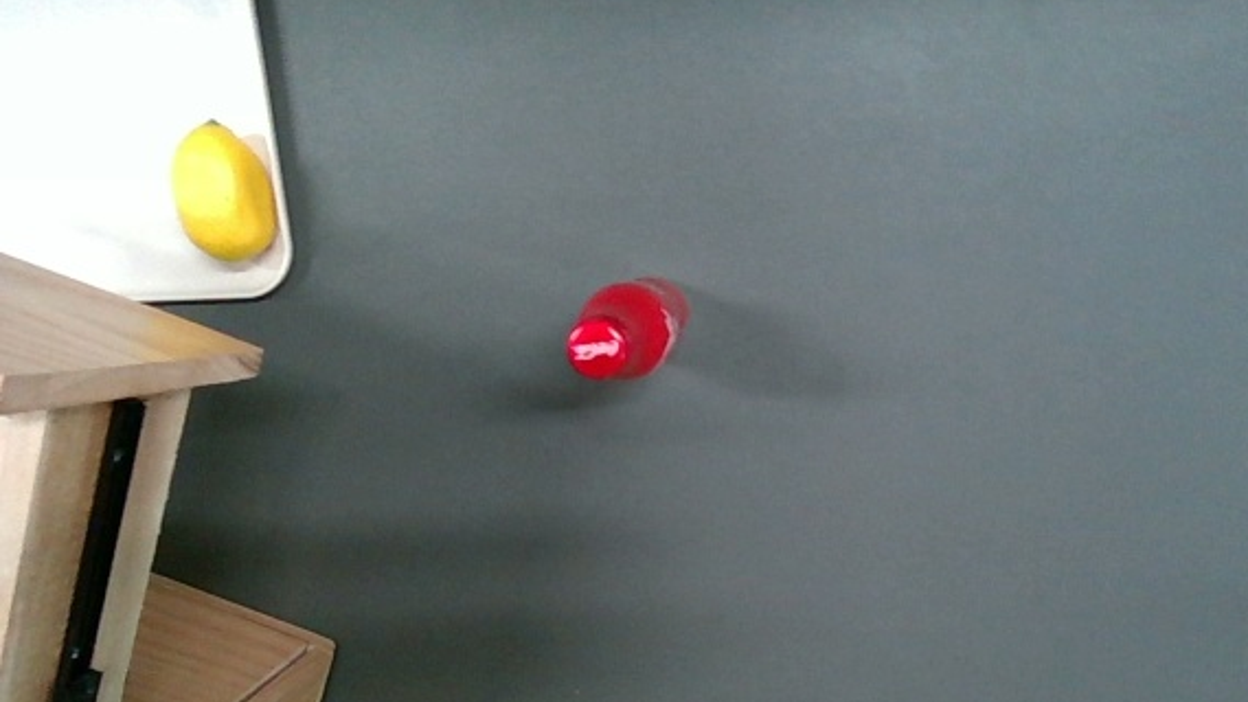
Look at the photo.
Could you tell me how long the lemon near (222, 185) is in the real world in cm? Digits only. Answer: 8.2
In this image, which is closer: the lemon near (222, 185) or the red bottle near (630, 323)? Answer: red bottle
